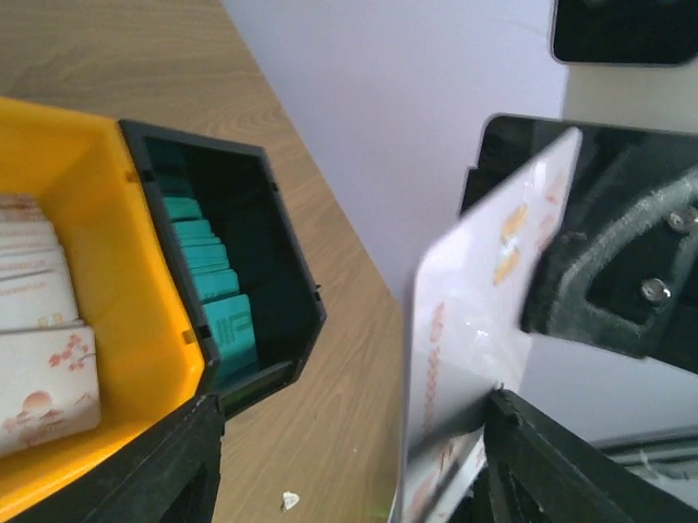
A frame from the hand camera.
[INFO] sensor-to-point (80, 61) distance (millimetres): 313
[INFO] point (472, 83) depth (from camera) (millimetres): 509
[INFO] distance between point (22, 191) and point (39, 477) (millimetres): 156
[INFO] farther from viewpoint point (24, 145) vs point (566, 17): point (24, 145)
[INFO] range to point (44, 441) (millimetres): 206
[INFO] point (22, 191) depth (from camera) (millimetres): 239
